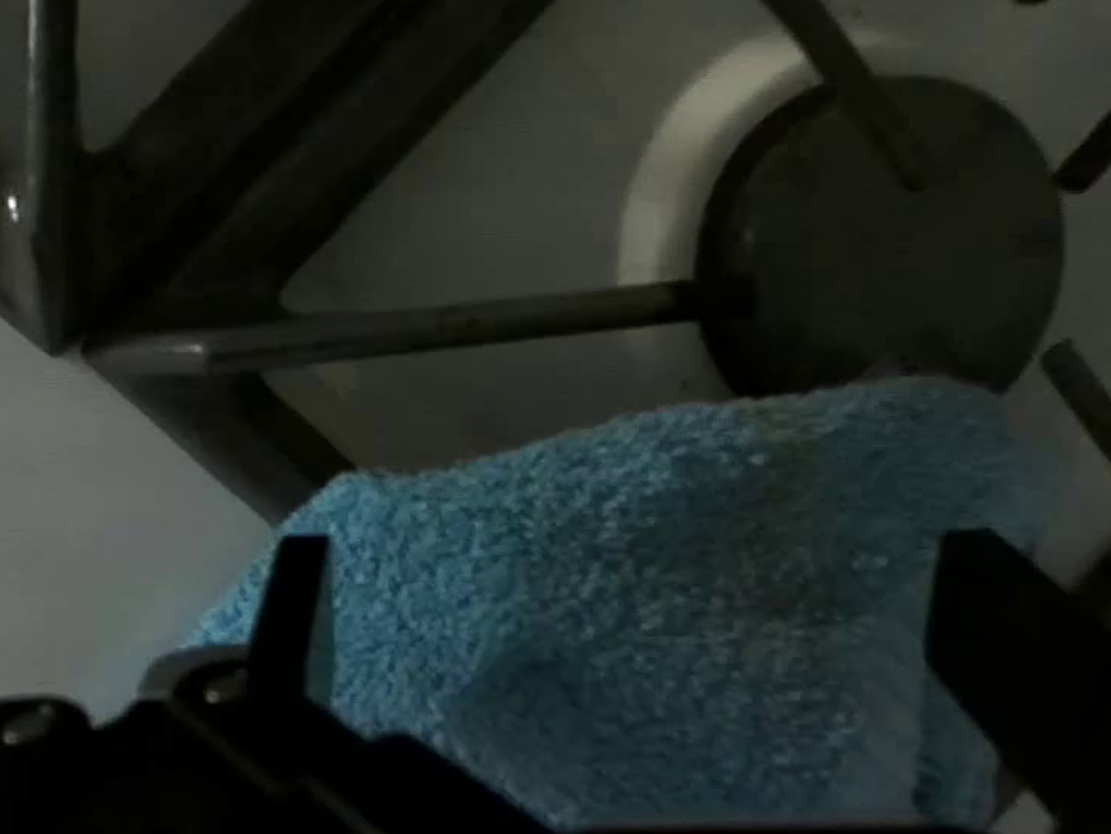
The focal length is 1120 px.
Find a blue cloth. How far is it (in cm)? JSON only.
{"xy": [628, 598], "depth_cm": 18.8}
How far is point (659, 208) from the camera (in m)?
0.244
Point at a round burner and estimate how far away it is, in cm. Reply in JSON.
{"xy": [906, 278], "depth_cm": 23.8}
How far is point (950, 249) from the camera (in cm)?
23.9
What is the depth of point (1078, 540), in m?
0.267
